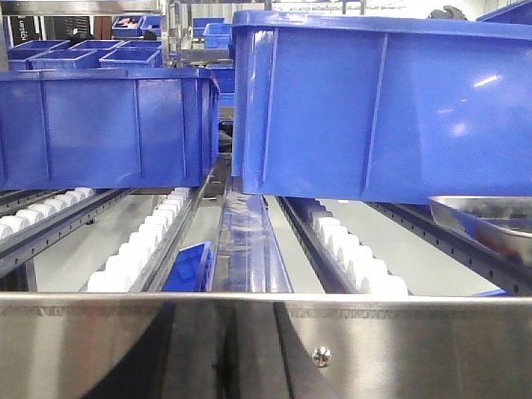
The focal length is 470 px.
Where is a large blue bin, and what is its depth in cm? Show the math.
Position in the image: (380, 110)
Edges: (376, 201), (386, 17)
Span in pixels = √((386 - 376)² + (201 - 17)²) = 184 px
Physical span ≈ 17.3 cm
Depth = focal length · physical span / span in pixels = 470 · 17.3 / 184 = 44.2 cm
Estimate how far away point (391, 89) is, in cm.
44.4
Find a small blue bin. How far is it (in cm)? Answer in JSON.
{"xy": [93, 129], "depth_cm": 68.1}
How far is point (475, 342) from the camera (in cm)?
19.4
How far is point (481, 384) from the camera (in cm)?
19.4
